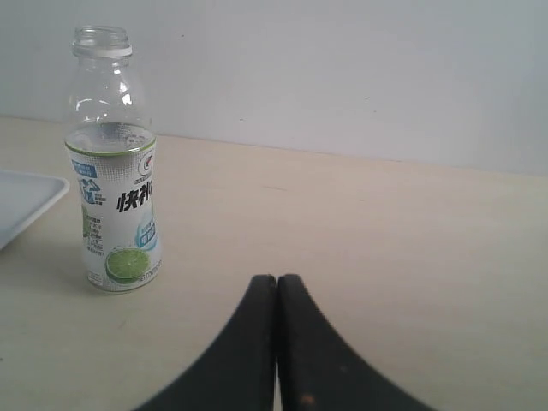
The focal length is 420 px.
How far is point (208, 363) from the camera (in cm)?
7.1
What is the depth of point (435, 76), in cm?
62.7
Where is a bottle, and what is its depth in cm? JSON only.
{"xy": [112, 171], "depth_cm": 33.2}
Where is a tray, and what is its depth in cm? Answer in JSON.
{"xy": [26, 201], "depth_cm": 50.6}
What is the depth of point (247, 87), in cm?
66.8
